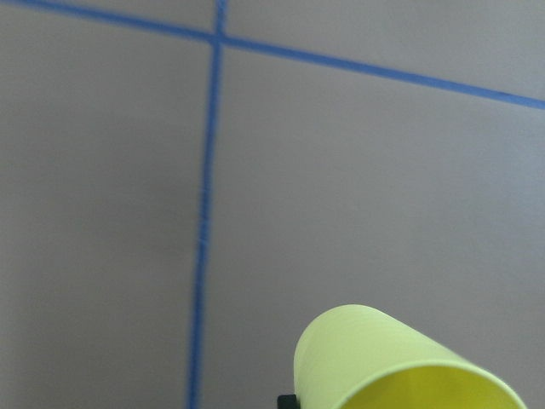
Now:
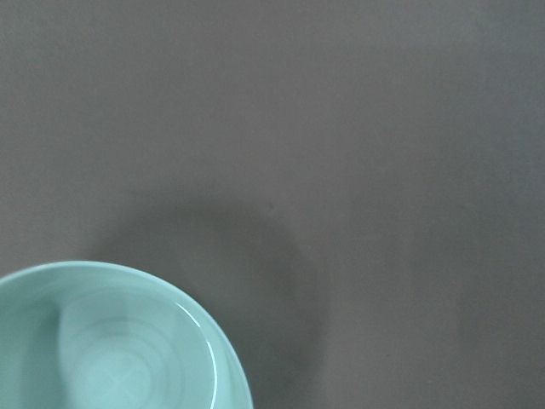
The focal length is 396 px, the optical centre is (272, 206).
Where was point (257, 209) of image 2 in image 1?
out of view
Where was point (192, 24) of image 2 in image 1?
out of view
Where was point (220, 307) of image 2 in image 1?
out of view
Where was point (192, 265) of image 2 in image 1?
out of view
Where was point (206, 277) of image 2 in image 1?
out of view
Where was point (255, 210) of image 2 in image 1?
out of view
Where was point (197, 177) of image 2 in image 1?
out of view
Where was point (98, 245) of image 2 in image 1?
out of view
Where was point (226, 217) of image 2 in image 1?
out of view
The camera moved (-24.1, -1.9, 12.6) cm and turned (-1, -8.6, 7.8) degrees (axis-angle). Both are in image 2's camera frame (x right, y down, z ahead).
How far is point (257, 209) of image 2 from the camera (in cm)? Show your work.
Same point in image 1: out of view, so can't triangulate
Depth by eye: about 17.8 cm
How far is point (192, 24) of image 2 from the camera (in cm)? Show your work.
Same point in image 1: out of view, so can't triangulate
Depth by eye: about 17.8 cm
